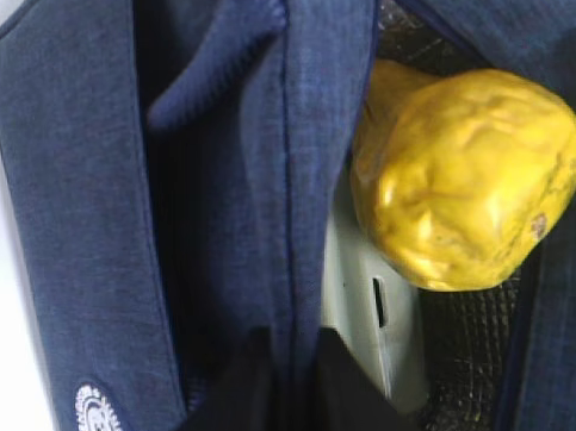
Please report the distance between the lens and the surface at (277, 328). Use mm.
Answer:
103 mm
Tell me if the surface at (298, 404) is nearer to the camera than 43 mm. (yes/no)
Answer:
No
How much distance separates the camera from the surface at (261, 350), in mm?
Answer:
104 mm
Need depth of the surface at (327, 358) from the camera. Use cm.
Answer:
10.1 cm
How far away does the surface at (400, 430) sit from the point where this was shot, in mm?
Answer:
80 mm
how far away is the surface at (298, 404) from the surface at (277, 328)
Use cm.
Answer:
1.4 cm
